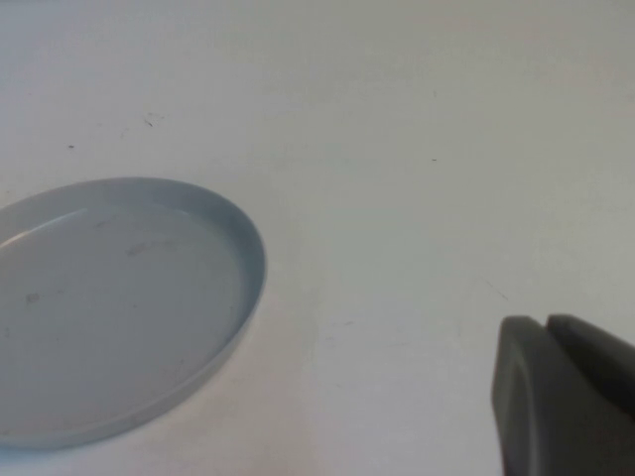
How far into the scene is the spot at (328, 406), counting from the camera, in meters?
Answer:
0.259
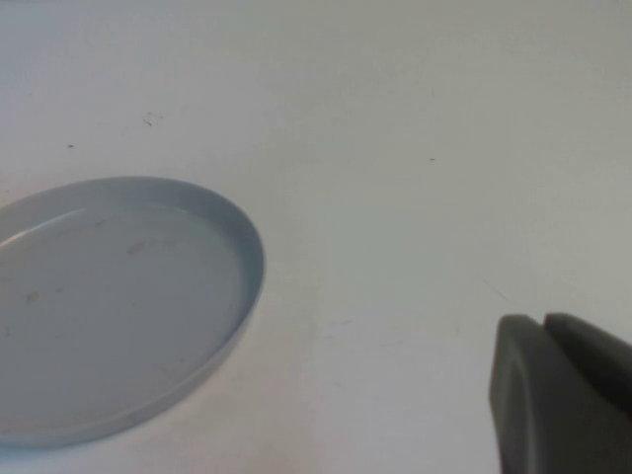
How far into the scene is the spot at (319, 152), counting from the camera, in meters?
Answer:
0.412
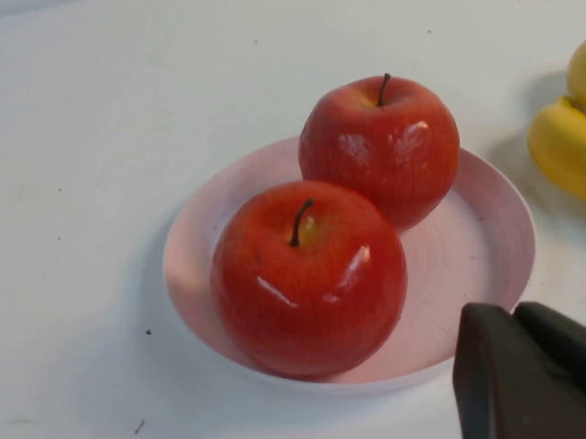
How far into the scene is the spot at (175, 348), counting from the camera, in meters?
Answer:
0.272
